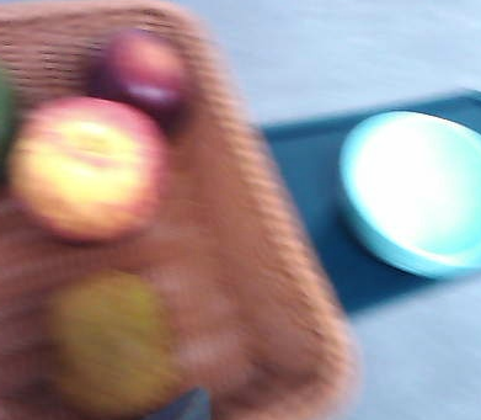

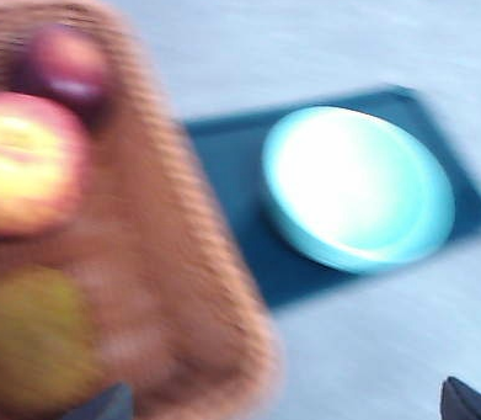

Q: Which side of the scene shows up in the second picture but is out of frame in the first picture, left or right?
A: right
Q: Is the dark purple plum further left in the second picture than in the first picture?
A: yes
